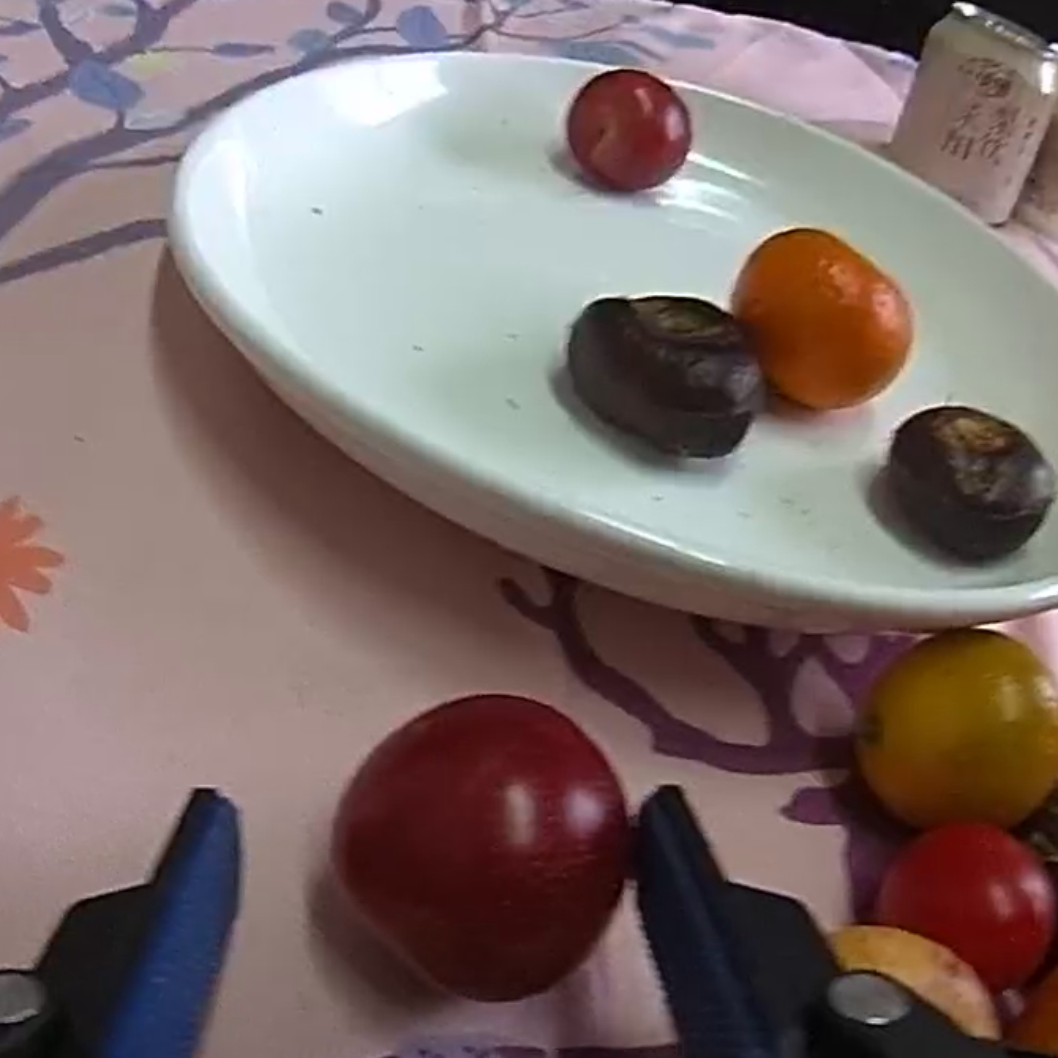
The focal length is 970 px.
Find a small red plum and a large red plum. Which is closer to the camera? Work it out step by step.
Small red plum: at (630, 131), depth ≈ 28.0 cm
Large red plum: at (480, 845), depth ≈ 10.9 cm
Compare the depths: 10.9 < 28.0
Answer: large red plum
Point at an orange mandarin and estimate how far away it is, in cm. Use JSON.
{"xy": [825, 316], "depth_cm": 20.3}
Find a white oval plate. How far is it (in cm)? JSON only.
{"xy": [387, 250], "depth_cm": 25.0}
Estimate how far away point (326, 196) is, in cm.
25.9
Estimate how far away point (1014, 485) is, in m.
0.181
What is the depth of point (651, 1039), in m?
0.129
